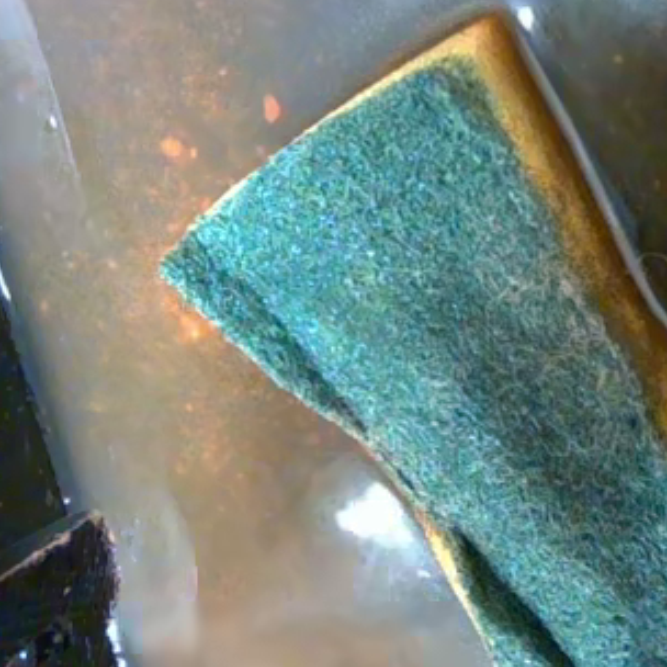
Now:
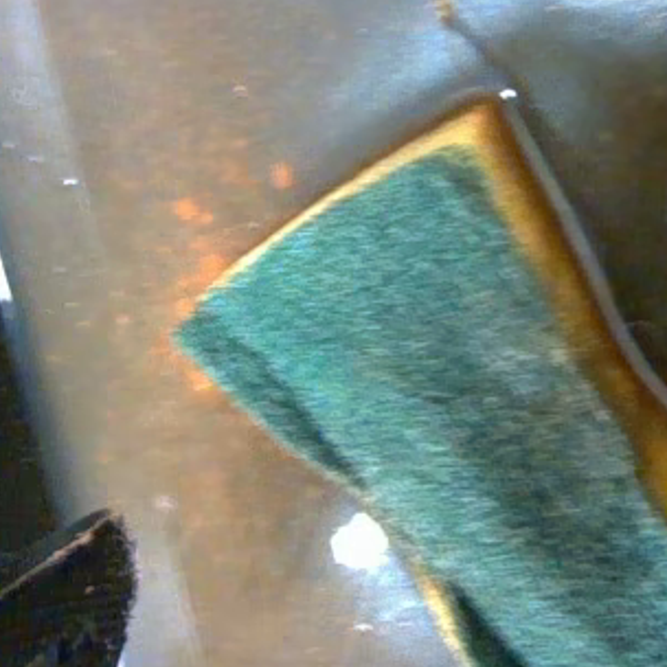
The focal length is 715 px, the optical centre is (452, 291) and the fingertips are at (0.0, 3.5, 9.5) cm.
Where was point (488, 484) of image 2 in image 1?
[491, 421]
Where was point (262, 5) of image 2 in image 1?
out of view
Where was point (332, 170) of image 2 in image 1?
[324, 99]
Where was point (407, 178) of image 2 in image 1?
[403, 92]
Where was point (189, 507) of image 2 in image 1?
[188, 457]
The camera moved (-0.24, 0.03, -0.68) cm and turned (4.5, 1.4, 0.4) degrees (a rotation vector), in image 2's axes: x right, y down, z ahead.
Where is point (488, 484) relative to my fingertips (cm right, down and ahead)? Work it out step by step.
Same point in image 1: (491, 421)
Lens distortion: small
Corrected for the turn = (491, 421) rotated by (-4.5, -1.4, -0.4) degrees = (475, 480)
Parallax in x = 475 - 488 = -13 px
Pixels from centre = 475 - 452 = 23 px
Depth = (focal length × move right - pixels from centre × move ahead) / parallax = (715 × (-0.24) - 23 × (-0.68)) / (-13) = (-171.6 - (-15.64)) / (-13) = -155.96 / (-13) = 12.0 cm
Right of the camera = (x - centre x) × depth / focal length = (488 - 452) × 12.0 / 715 = 0.6 cm
Down from the camera = (y - centre y) × depth / focal length = (484 - 291) × 12.0 / 715 = 3.2 cm
From the fingertips = (right, down, depth) - fingertips = (0.6, 3.2, 12.0) - (0.0, 3.5, 9.5) = (0.6, -0.3, 2.5) cm
Between the fingers? no
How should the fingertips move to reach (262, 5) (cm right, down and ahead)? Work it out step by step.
Same point in image 1: out of view, so can't triangulate
Depth by eye ≈ 10.8 cm
Right of the camera = (x - centre x) × depth / focal length = (262 - 452) × 10.8 / 715 = -2.9 cm
Down from the camera = (y - centre y) × depth / focal length = (5 - 291) × 10.8 / 715 = -4.3 cm
From the fingertips = (right, down, depth) - fingertips = (-2.9, -4.3, 10.8) - (0.0, 3.5, 9.5) = (-2.9, -7.8, 1.3) cm
Between the fingers? no
